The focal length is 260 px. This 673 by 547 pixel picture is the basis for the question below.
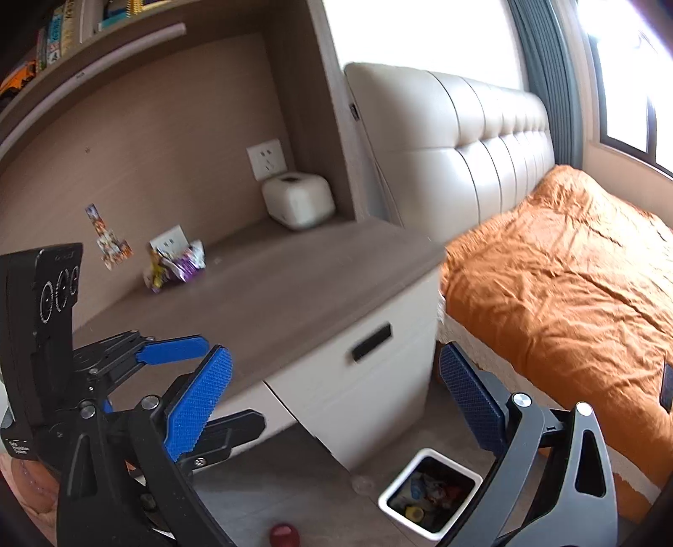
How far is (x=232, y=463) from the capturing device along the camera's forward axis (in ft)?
2.649

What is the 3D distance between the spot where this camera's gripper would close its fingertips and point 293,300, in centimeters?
23.1

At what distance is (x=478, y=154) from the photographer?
2.367ft

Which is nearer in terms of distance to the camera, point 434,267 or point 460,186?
point 434,267

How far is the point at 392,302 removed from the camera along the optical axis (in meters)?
0.337

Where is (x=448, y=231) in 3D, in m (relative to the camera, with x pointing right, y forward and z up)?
(0.334, 0.709, 0.134)

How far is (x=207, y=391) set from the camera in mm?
85

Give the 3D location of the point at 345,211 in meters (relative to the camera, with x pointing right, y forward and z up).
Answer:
(0.020, 0.530, 0.135)

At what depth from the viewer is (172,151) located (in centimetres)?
43.8

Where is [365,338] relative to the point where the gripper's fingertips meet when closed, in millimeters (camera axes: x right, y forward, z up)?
(43, 241, -55)

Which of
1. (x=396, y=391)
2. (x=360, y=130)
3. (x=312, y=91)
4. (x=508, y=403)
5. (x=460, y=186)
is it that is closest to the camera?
(x=508, y=403)

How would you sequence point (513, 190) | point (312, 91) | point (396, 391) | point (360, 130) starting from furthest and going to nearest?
1. point (513, 190)
2. point (360, 130)
3. point (396, 391)
4. point (312, 91)

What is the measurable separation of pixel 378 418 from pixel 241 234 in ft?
1.822

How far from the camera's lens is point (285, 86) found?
45.8cm

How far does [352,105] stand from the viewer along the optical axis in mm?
579

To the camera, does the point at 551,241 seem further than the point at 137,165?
Yes

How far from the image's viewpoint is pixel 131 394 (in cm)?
24.8

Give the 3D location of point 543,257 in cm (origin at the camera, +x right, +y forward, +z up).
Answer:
(70.4, 66.6, 6.3)

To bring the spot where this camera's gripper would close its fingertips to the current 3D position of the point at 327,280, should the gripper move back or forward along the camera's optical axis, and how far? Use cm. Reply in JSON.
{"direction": "forward", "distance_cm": 24.6}

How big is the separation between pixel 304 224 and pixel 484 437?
49.2 centimetres

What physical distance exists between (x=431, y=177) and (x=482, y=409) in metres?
0.672

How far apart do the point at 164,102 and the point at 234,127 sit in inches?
7.38

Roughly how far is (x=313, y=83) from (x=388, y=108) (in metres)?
0.250

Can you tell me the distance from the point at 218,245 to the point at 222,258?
0.076 meters

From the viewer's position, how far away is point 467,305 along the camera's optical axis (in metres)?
0.637

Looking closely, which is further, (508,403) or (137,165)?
(137,165)

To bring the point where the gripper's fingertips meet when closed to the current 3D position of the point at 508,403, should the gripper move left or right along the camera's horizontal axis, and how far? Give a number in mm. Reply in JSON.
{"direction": "right", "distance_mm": 58}
